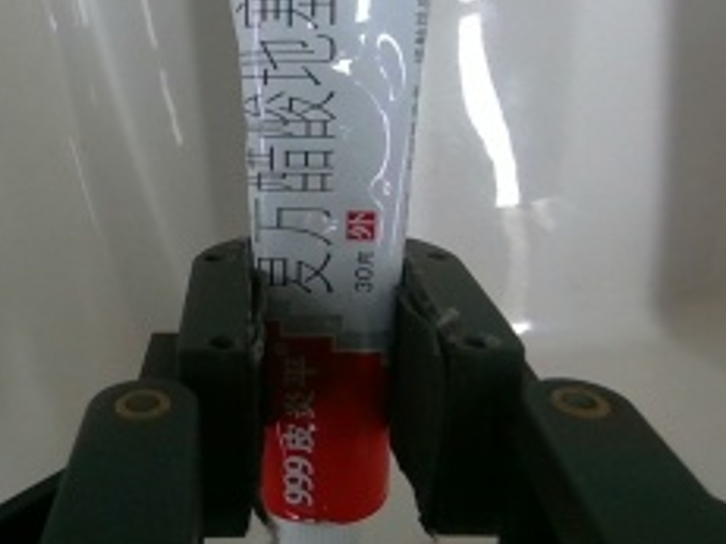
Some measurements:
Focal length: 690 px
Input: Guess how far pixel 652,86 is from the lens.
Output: 15.6 cm.
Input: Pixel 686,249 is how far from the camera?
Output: 17.1 cm.
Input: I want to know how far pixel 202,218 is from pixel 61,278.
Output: 3.8 cm.
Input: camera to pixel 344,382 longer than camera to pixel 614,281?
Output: No.
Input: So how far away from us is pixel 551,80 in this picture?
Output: 15.4 cm.
